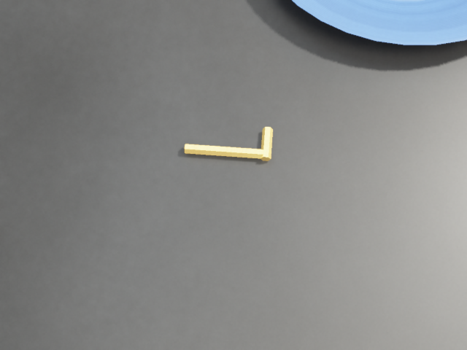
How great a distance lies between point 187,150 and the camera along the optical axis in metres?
0.438

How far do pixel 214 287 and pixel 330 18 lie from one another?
0.185 meters

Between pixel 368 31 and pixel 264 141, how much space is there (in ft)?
0.321

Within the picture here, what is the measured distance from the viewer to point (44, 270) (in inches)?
16.25

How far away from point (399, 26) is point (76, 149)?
217 mm

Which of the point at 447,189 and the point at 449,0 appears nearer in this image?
the point at 447,189

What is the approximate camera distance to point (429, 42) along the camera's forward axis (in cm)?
45.2

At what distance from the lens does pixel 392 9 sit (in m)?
0.476

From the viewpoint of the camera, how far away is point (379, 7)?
47.7 cm

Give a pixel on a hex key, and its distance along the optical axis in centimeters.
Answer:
(236, 151), 43.7 centimeters

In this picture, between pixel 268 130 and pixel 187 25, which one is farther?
pixel 187 25

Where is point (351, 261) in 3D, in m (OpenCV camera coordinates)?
(0.067, 0.049, 0.413)

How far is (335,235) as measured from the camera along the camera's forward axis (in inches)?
16.53

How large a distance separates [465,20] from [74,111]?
0.834 ft

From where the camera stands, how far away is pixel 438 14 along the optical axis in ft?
1.546

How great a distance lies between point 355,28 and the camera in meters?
0.457

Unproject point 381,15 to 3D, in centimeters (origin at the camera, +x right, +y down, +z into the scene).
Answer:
(9.6, -10.3, 47.0)

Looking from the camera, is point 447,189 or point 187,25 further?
point 187,25
